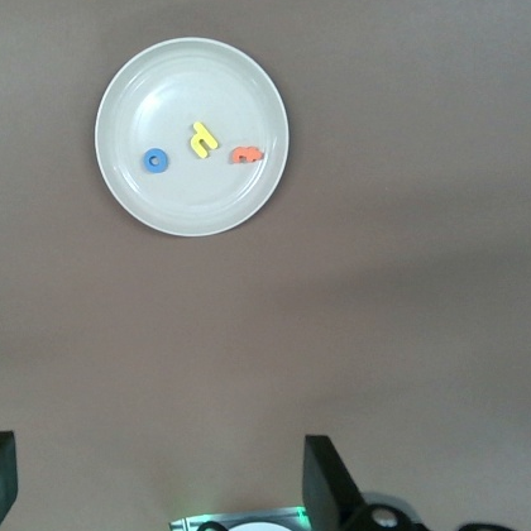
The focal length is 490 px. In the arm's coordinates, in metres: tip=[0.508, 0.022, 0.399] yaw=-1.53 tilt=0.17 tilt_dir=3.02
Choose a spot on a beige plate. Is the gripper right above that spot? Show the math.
Beige plate: at (191, 209)
Where the gripper would land: (192, 223)
Error right in the picture ~ -0.001 m
Error up in the picture ~ 0.015 m
Picture right, in the arm's axes = (cos(yaw), sin(yaw)) = (cos(-1.53), sin(-1.53)) = (0.041, -0.999)
Picture up, in the arm's axes = (-sin(yaw), cos(yaw)) = (0.999, 0.041)
Move = error right * picture right + error up * picture up = -0.001 * (0.041, -0.999) + 0.015 * (0.999, 0.041) = (0.015, 0.002) m
Goal = tip + move = (0.508, 0.022) + (0.015, 0.002) = (0.523, 0.024) m
Distance to move = sqrt(0.015**2 + 0.002**2) = 0.015 m
Lined up (within 0.02 m)? 0.015 < 0.02, so yes
